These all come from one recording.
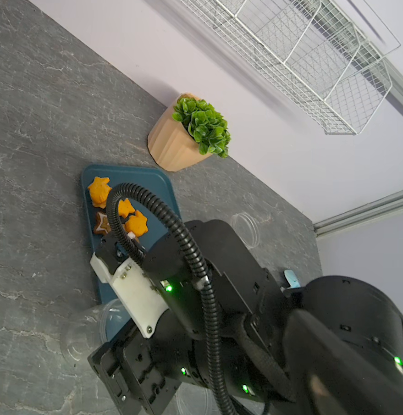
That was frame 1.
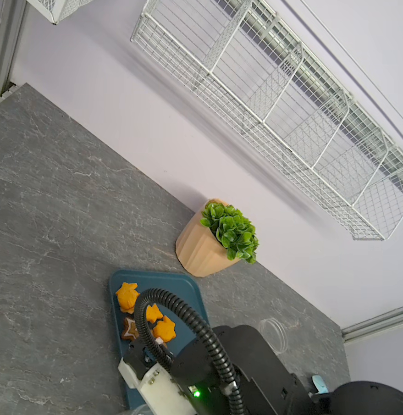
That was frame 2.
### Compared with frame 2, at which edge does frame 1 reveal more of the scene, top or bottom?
bottom

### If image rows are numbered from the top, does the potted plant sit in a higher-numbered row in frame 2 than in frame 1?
yes

